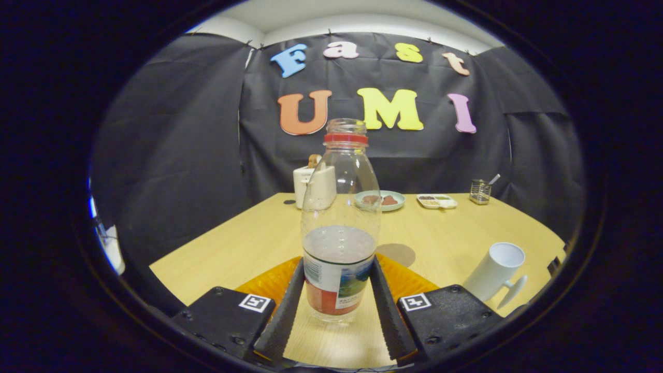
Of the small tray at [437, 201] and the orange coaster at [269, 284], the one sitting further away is the small tray.
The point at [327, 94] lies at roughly 816 mm from the camera.
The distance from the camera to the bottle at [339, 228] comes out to 100 mm.
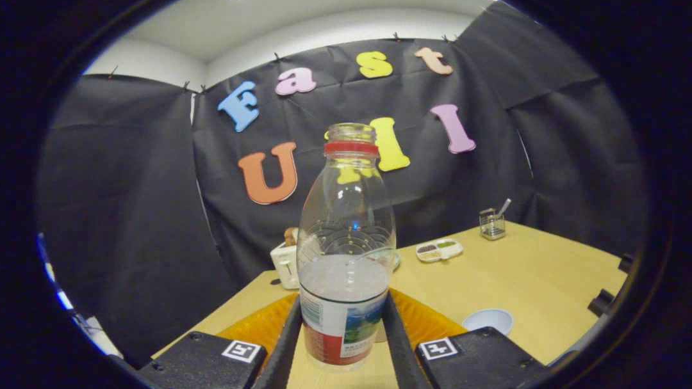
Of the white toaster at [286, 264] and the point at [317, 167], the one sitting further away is the point at [317, 167].
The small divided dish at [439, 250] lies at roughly 641 mm from the camera.
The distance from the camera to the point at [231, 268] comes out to 928 mm.
